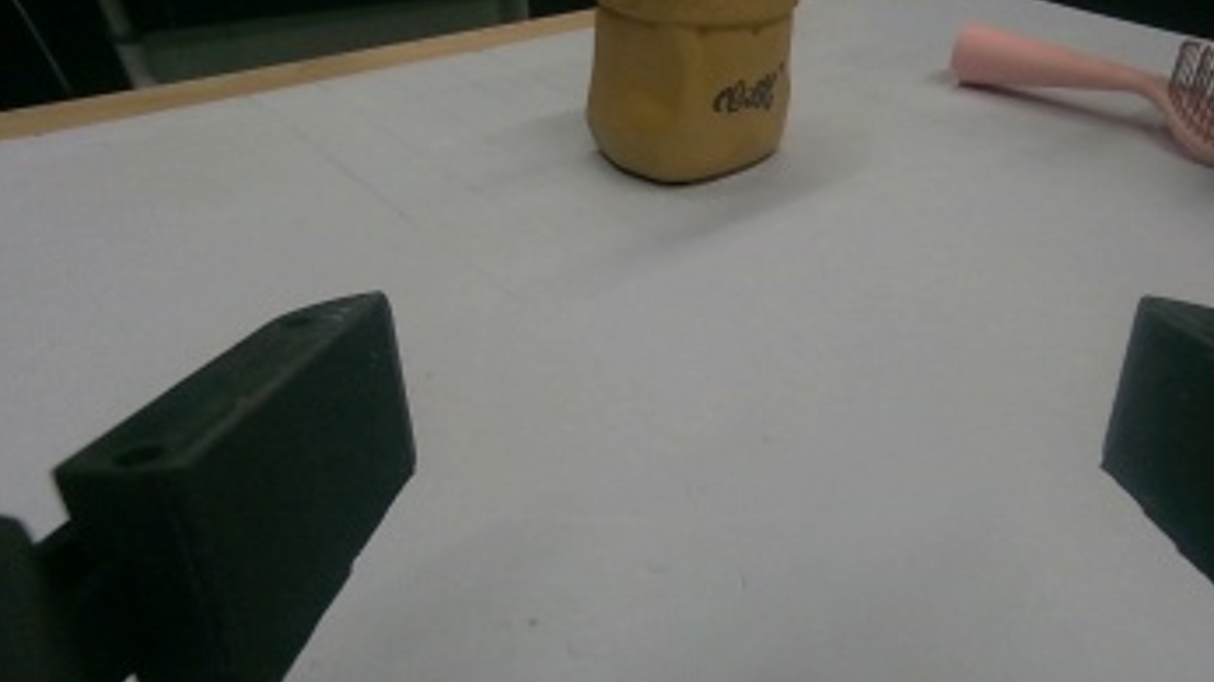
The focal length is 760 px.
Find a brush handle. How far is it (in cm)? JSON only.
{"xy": [1002, 57], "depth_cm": 39.3}
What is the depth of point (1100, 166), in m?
0.342
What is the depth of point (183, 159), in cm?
29.9
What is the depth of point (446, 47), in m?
0.431
